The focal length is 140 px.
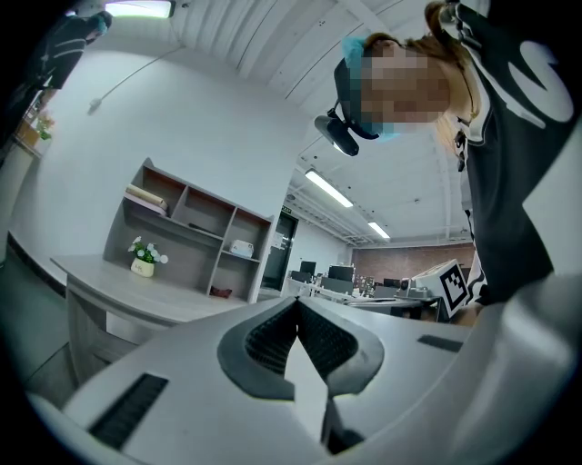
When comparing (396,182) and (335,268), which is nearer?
(396,182)

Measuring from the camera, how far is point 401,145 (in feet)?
4.808

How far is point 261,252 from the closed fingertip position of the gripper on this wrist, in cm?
81.9

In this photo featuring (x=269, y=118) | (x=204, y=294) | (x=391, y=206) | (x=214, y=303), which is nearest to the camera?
(x=214, y=303)

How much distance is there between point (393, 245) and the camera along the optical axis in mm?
4123

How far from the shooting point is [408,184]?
80.44 inches

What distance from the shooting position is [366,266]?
4.755 metres

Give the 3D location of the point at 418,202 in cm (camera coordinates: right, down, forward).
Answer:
(269.8, -63.0, 230.8)

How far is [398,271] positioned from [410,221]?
1.838 meters

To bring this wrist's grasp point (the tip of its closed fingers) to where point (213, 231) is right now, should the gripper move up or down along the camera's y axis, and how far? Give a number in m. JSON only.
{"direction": "up", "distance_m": 0.055}

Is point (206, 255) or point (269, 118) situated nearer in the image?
point (206, 255)

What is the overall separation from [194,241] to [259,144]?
3.062ft

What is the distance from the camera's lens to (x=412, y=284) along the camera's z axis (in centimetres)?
18.5

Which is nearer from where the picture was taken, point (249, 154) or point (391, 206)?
point (249, 154)

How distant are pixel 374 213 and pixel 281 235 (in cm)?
270.3

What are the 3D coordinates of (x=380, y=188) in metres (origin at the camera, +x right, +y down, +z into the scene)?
(1.755, -0.863, 2.420)

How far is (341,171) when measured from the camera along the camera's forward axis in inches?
92.66

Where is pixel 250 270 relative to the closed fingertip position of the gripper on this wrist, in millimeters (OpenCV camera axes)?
(-302, 217, 799)

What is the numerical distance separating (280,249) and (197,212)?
11.137ft

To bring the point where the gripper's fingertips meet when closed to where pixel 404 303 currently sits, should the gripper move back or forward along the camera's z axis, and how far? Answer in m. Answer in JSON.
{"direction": "forward", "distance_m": 0.031}

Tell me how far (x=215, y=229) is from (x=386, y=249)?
208.71 inches

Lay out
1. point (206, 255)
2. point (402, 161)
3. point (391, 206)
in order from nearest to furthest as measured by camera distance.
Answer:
point (206, 255) < point (402, 161) < point (391, 206)

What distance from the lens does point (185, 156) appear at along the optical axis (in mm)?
730

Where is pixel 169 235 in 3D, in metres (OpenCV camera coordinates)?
(-0.725, 0.026, 0.648)

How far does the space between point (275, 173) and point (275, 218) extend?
0.399 meters

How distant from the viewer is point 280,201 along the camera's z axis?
113.5cm

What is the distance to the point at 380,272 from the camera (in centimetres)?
427.3
